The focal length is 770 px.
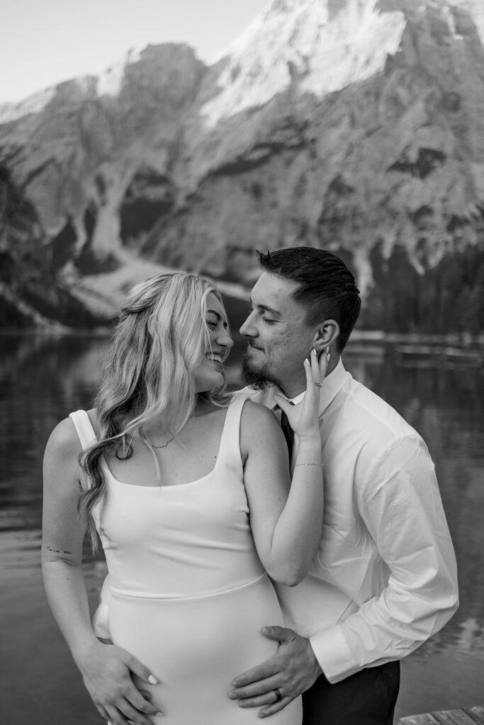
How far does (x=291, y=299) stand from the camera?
58.8 inches

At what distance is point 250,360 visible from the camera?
1556 millimetres

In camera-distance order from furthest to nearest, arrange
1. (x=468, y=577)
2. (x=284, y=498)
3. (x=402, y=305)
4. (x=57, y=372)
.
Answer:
(x=402, y=305) > (x=57, y=372) > (x=468, y=577) > (x=284, y=498)

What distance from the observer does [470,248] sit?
22484 mm

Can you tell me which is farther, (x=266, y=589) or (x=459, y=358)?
(x=459, y=358)

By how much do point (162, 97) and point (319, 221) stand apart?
8.50 m

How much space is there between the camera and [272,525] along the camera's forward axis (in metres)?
1.34

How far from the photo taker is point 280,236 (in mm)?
25625

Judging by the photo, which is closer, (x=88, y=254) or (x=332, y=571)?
(x=332, y=571)

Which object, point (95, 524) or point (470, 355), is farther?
point (470, 355)

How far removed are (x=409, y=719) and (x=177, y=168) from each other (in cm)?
2739

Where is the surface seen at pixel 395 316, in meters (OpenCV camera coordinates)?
(4.42, -1.32, 22.30)

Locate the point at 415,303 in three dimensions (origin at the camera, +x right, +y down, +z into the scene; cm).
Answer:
(508, -173, 2258)

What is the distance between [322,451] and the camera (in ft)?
4.80

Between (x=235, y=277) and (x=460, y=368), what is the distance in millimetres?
7868

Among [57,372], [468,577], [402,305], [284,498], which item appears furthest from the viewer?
[402,305]

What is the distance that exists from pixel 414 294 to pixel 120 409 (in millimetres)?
22191

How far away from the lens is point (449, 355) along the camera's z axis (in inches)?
849

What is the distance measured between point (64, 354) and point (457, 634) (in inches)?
720

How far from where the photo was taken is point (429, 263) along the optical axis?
76.6 feet

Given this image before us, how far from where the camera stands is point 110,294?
81.5 ft

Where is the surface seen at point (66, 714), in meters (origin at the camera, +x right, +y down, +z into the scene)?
(-0.86, 1.74, 3.80)

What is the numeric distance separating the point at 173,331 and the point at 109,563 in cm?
45
